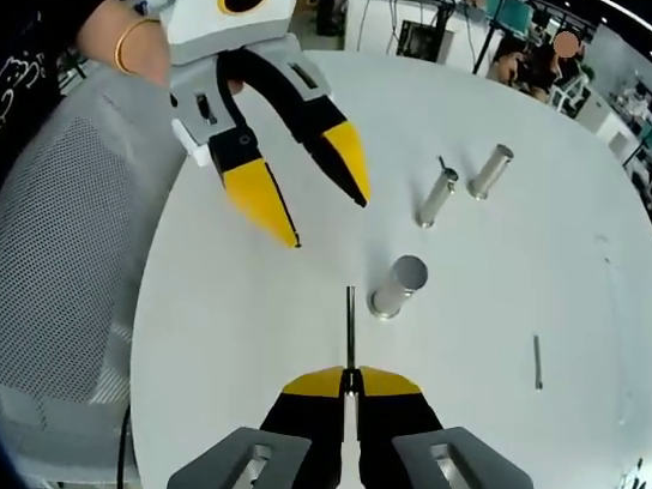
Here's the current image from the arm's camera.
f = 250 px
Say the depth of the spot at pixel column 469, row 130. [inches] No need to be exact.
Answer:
It's roughly 12 in from the lens.
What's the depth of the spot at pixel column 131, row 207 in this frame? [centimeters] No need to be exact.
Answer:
Roughly 23 cm from the viewpoint.
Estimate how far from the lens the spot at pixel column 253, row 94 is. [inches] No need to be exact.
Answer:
Approximately 13 in.
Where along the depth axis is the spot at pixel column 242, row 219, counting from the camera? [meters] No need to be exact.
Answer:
I'd say 0.21 m.
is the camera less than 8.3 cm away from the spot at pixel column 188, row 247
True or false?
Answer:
false
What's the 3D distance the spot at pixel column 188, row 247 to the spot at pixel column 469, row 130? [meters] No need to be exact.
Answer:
Best guess: 0.37 m.
